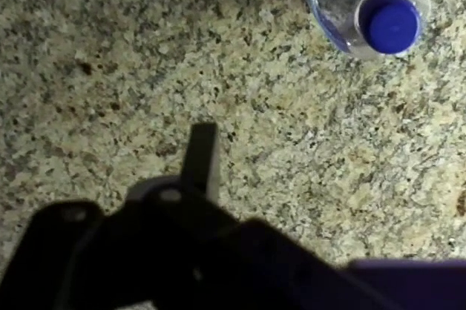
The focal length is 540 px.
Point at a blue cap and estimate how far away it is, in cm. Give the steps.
Pixel: (388, 14)
Edges: (360, 22), (421, 22)
Apparent size = 421 - 360 = 61 px
Real size ≈ 3.1 cm
Depth = focal length · real size / apparent size = 540 · 3.1 / 61 = 27.4 cm
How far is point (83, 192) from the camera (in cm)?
51.8
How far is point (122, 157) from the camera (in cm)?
50.6
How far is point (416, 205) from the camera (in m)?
0.542
